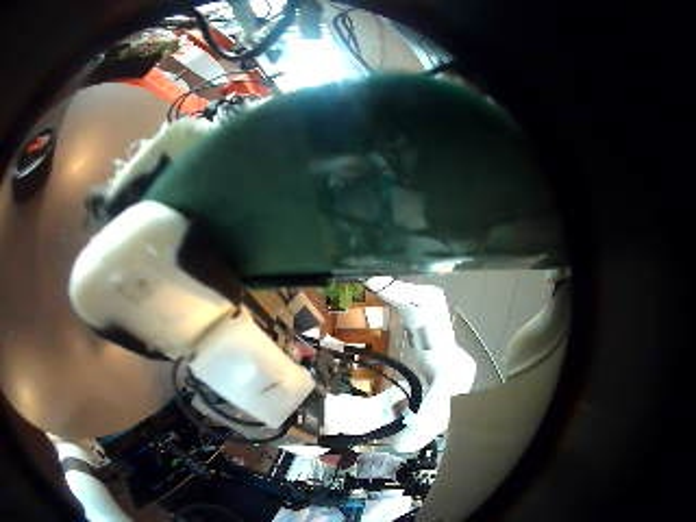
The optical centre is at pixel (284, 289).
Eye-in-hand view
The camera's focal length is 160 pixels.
true distance the spot at pixel x=155, y=392 to the spot at pixel x=375, y=325 - 627 cm
the spot at pixel x=375, y=325 depth from viewpoint - 529 cm
the spot at pixel x=159, y=364 depth value - 29 cm
